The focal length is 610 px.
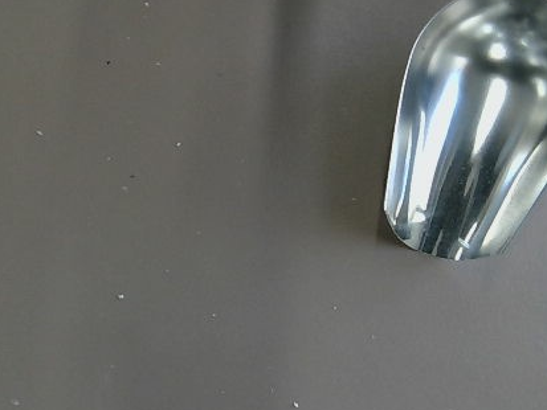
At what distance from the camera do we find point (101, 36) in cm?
37.8

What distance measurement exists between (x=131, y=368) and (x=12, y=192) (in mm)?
128

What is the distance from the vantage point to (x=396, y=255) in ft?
1.158

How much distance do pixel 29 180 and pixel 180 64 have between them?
4.53 inches

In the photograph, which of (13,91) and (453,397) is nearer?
(453,397)

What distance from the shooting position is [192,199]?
362 millimetres

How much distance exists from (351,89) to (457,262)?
0.119 meters

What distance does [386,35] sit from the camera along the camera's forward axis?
0.370 metres

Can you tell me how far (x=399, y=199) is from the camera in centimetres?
33.8

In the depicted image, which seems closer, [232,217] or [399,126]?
[399,126]

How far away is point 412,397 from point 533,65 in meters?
0.194

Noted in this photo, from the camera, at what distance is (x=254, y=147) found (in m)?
0.365

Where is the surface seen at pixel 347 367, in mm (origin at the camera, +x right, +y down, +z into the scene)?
(42, 92, 346)

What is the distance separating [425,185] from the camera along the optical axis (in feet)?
1.113

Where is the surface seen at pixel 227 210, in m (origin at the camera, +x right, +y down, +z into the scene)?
(-0.027, 0.004, 0.360)

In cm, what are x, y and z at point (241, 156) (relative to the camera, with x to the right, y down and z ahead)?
(-1.9, -2.9, 36.4)

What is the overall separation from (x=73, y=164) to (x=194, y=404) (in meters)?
0.158

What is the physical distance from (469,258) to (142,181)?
19.3cm

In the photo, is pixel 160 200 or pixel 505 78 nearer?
pixel 505 78

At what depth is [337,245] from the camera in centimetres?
35.5

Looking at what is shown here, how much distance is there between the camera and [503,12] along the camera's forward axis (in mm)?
331
